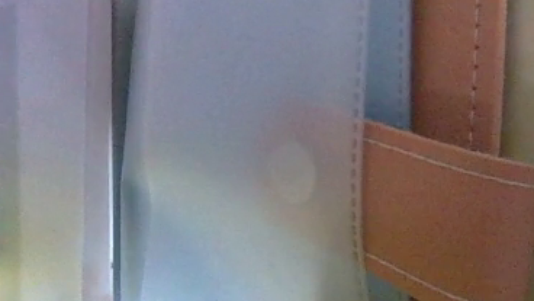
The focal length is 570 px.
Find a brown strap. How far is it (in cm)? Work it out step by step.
Location: (452, 211)
Edge pixels: (364, 207), (532, 253)
Apparent size = sqrt((532 - 364)^2 + (253 - 207)^2) = 174 px
Physical size ≈ 2.3 cm
Depth = focal length * physical size / apparent size = 570 * 2.3 / 174 = 7.5 cm
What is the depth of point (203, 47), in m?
0.099
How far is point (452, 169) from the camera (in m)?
0.073
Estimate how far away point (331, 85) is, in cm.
8.3
